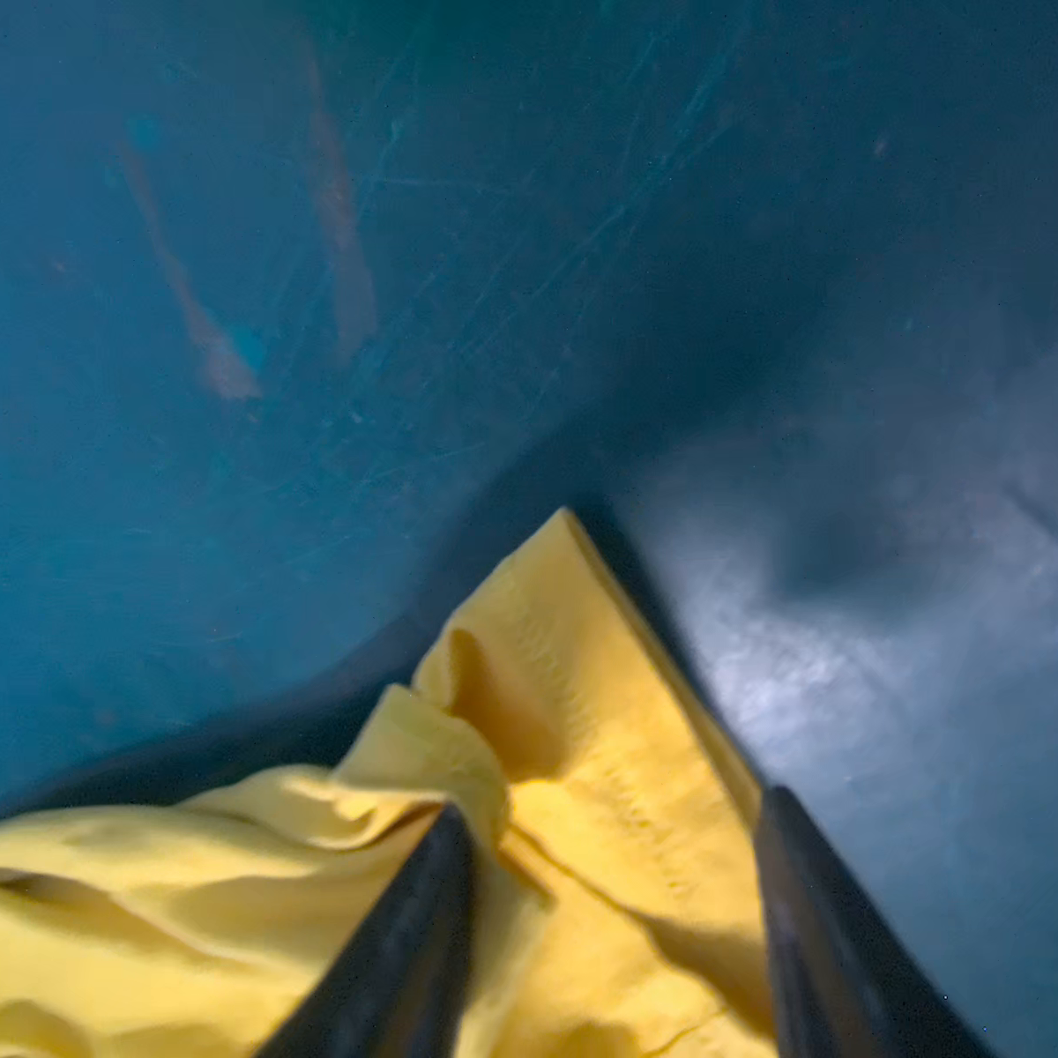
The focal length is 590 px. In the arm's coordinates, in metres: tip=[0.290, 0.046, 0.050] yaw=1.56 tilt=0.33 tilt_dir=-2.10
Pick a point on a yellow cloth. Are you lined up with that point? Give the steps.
Yellow cloth: pixel (93, 931)
Going straight down, the gripper lands at: (632, 728)
Offset right in the picture ≈ -0.158 m
Offset up in the picture ≈ -0.089 m
Picture right, in the arm's axes = (cos(yaw), sin(yaw)) = (cos(1.56), sin(1.56)) = (0.011, 1.000)
Picture up, in the arm's axes = (-sin(yaw), cos(yaw)) = (-1.000, 0.011)
Move = offset right × picture right + offset up × picture up = -0.158 × (0.011, 1.000) + (-0.089) × (-1.000, 0.011) = (0.087, -0.159) m
New position = tip + move = (0.290, 0.046) + (0.087, -0.159) = (0.377, -0.113) m
Distance to move = √(0.087² + (-0.159)²) = 0.181 m
Lined up (within 0.02 m)? 0.181 ≥ 0.02, so no
